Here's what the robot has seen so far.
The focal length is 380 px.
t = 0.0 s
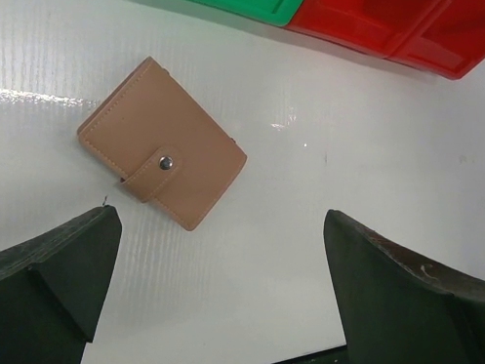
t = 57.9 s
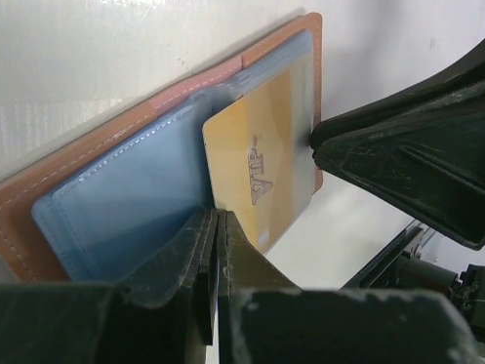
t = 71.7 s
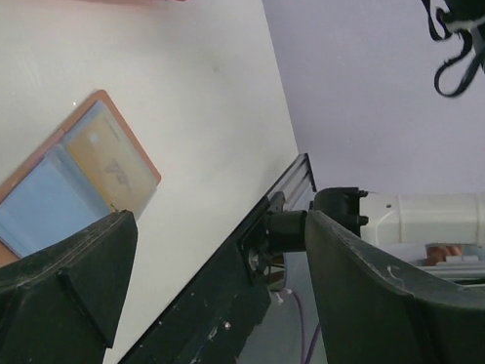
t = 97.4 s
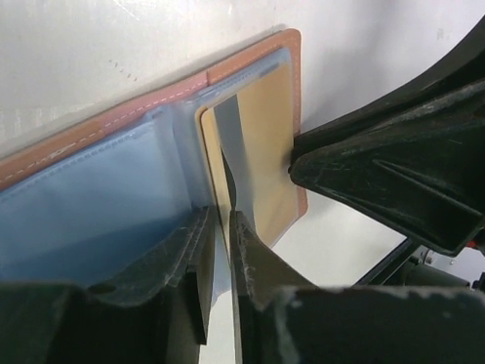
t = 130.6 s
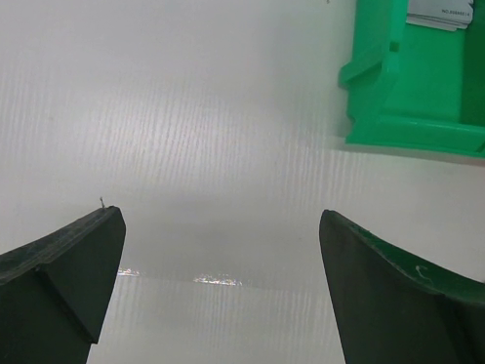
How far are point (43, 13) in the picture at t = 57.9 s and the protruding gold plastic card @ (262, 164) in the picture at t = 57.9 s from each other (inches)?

Just about 4.0 inches.

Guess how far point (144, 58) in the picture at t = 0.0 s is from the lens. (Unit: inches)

10.4 inches or so.

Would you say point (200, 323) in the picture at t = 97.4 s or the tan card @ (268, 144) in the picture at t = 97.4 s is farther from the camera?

The tan card @ (268, 144) in the picture at t = 97.4 s is the farther one.

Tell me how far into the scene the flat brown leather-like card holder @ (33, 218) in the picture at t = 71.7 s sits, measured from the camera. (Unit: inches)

The camera is 9.6 inches from the flat brown leather-like card holder @ (33, 218) in the picture at t = 71.7 s.

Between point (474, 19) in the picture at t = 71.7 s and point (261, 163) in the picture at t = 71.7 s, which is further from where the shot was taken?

Point (261, 163) in the picture at t = 71.7 s is further.

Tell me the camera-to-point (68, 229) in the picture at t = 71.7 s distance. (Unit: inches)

Looks like 10.5 inches.

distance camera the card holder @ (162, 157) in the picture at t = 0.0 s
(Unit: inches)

The depth is 10.0 inches.

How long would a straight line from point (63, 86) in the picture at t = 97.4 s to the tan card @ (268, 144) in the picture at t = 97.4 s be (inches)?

My estimate is 3.7 inches.

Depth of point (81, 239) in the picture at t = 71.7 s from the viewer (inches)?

That's 4.1 inches.

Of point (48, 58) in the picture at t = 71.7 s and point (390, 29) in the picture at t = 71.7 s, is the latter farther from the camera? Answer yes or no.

Yes.

